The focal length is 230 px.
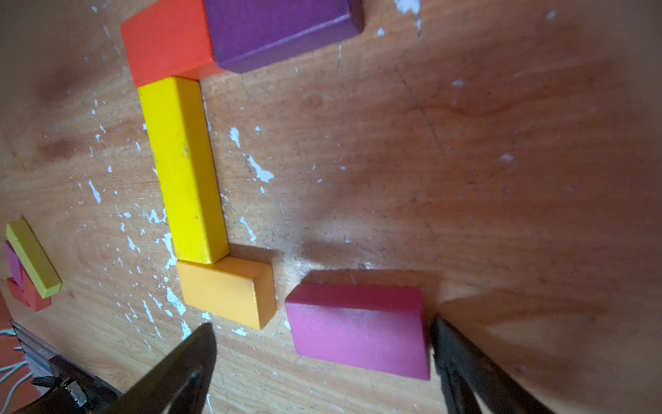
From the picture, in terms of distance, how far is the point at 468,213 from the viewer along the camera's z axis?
8.2 centimetres

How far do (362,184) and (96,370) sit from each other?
1.408ft

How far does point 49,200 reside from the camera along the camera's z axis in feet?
0.789

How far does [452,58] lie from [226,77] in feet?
0.319

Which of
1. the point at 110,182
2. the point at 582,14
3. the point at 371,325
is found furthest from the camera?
the point at 110,182

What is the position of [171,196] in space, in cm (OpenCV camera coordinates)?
(-8.4, -0.3, 12.8)

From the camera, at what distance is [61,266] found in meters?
0.269

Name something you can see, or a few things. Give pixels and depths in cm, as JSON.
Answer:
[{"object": "magenta block", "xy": [358, 329], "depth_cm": 9.5}]

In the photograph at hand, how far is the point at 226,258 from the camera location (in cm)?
13.5

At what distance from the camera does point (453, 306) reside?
9.1cm

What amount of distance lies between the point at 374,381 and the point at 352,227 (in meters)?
0.075

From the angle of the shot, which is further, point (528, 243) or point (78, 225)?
point (78, 225)

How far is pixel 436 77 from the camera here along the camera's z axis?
0.077 meters

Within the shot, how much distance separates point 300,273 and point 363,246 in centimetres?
3.9

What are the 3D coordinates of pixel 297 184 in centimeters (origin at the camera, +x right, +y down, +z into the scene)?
(-1.3, -0.8, 10.9)

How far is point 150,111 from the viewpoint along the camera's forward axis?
0.121 metres

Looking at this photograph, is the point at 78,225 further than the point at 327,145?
Yes

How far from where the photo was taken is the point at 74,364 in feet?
1.115
